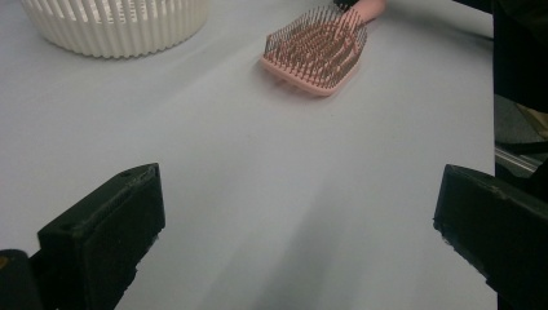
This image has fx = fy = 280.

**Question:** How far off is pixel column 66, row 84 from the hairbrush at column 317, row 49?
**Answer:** Around 205mm, point to point.

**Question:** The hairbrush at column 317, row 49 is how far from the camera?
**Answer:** Looks like 262mm.

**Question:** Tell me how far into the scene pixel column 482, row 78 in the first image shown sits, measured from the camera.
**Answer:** It's 313mm away.

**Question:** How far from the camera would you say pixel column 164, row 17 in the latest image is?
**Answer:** Roughly 217mm from the viewpoint.

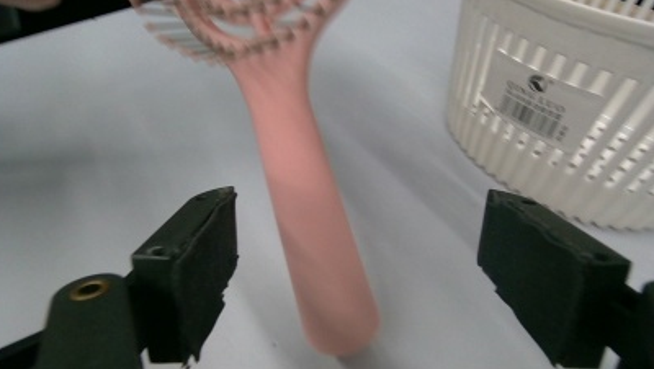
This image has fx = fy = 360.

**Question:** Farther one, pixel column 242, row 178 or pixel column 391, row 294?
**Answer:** Pixel column 242, row 178, I'd say.

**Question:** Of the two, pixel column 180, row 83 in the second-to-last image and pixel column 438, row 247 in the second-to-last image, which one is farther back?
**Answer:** That's pixel column 180, row 83 in the second-to-last image.

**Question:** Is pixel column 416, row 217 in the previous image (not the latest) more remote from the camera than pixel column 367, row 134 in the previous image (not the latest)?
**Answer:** nope

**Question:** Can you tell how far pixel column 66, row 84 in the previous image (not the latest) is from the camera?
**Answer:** Maybe 199mm.

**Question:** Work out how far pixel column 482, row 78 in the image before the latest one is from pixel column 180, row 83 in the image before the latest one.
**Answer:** Somewhere around 324mm.

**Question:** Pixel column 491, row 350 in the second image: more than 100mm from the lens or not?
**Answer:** yep

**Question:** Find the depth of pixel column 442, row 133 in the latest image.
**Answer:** 230mm or so.

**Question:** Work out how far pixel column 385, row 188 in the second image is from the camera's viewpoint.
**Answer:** Approximately 205mm.

